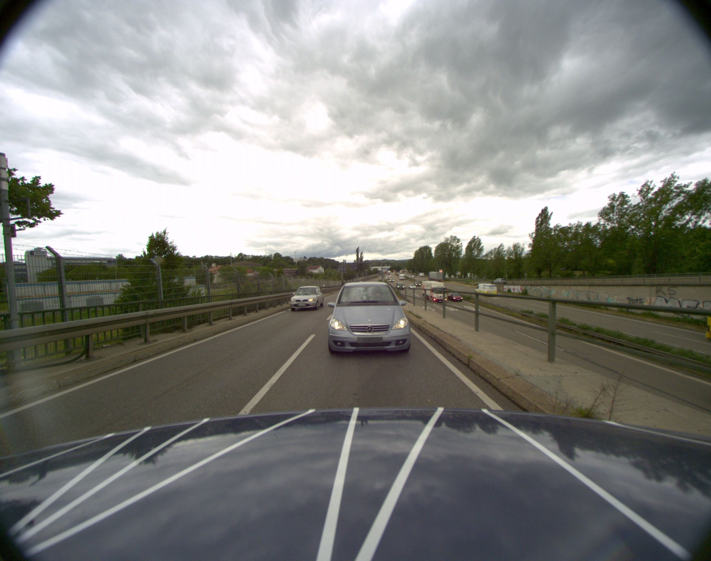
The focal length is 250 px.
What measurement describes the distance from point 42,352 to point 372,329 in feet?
18.2

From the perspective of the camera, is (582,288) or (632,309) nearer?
(632,309)

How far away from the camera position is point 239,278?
12.8m

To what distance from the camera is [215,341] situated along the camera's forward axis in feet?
24.7

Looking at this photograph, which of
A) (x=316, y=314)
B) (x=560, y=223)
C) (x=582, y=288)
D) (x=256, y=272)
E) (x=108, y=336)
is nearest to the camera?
(x=108, y=336)

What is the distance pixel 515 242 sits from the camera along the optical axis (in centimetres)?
7911

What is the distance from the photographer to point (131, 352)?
5848 millimetres

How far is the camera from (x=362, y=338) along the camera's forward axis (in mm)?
4898

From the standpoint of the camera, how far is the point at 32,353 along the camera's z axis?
3972mm

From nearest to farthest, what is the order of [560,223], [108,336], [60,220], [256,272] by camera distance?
[108,336]
[60,220]
[256,272]
[560,223]

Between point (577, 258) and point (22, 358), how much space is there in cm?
6867

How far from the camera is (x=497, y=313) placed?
111ft

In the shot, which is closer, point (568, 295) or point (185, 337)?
point (185, 337)

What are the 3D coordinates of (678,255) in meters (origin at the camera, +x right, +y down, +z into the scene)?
(49.05, -4.16, 38.13)

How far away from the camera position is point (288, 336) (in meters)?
7.98

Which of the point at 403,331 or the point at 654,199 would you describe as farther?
the point at 654,199

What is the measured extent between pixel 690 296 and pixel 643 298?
173 inches

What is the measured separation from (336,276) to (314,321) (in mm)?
47680

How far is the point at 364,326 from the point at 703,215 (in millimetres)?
68042

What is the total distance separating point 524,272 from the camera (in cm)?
7889

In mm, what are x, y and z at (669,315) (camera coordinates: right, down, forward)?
(34781, 3539, 27767)

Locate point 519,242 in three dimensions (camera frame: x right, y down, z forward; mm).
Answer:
(51211, -12846, 78673)

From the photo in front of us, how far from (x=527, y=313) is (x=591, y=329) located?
26.8 feet
